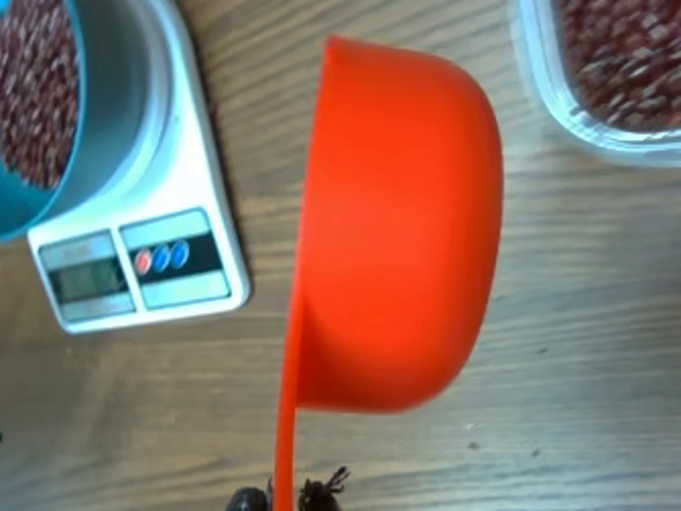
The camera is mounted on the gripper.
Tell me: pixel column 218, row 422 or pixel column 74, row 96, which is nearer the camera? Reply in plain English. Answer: Between pixel column 74, row 96 and pixel column 218, row 422, the nearer to the camera turns out to be pixel column 74, row 96.
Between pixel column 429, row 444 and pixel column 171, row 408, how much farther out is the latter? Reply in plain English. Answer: The front-to-back separation from pixel column 429, row 444 back to pixel column 171, row 408 is 0.070 m.
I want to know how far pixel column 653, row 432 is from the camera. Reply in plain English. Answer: From the viewpoint of this photo, pixel column 653, row 432 is 0.314 m away.
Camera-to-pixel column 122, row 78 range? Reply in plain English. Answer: The scene depth at pixel column 122, row 78 is 0.320 m.
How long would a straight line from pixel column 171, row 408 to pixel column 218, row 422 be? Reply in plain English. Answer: Taking depth into account, pixel column 171, row 408 and pixel column 218, row 422 are 0.037 m apart.
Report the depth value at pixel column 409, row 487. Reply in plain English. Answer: From where the picture was taken, pixel column 409, row 487 is about 0.369 m away.
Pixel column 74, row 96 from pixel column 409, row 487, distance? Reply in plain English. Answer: Pixel column 74, row 96 and pixel column 409, row 487 are 0.282 m apart.
